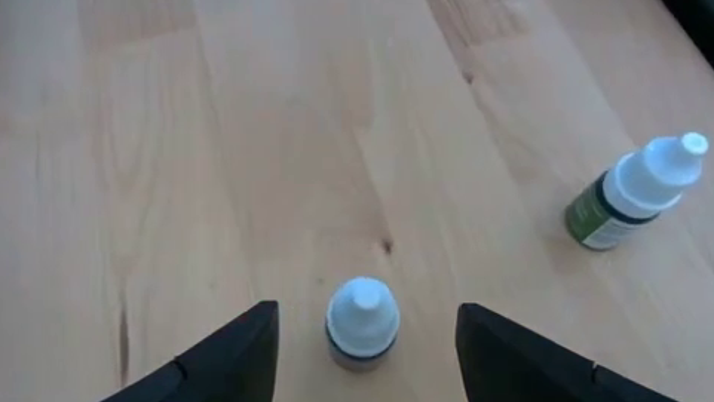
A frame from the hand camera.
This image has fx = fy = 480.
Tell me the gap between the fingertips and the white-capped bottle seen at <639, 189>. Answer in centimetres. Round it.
8 cm

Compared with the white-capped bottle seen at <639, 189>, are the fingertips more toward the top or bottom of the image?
bottom

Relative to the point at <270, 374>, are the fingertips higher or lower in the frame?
higher

